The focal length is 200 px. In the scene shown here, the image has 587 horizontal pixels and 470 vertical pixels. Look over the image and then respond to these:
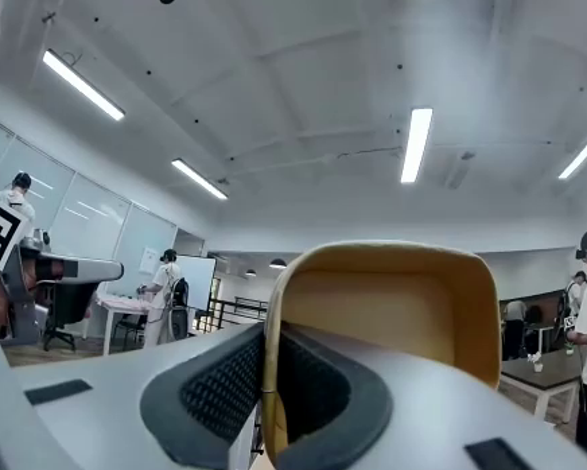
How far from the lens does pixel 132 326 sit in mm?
2417

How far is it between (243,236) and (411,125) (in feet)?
12.789

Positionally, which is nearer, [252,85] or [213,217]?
[252,85]

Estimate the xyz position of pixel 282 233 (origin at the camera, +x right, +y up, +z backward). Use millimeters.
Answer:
(-243, 28, -4359)

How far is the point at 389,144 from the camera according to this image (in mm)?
3115

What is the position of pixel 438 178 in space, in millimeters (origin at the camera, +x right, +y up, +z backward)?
(2818, 1064, -3475)

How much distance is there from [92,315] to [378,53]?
17.534ft

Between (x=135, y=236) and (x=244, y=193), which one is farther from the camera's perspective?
(x=244, y=193)

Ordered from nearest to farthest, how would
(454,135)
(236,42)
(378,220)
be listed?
(236,42) → (454,135) → (378,220)

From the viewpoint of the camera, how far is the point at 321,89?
238.9cm

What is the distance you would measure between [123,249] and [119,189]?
1098mm

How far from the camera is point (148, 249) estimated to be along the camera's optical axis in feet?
11.207

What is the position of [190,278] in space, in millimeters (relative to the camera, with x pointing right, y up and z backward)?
(-1814, -780, -3317)

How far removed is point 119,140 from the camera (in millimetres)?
2743

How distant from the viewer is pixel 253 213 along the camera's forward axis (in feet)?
15.647

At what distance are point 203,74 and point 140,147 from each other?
2.075 m

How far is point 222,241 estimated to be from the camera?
478.6 cm

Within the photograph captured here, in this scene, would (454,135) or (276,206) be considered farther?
(276,206)

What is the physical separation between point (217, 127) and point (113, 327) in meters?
3.870

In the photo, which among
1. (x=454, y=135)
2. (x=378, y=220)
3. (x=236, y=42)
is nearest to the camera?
(x=236, y=42)

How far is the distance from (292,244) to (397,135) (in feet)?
9.105

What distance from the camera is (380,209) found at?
12.732 feet

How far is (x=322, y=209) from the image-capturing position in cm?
426.6
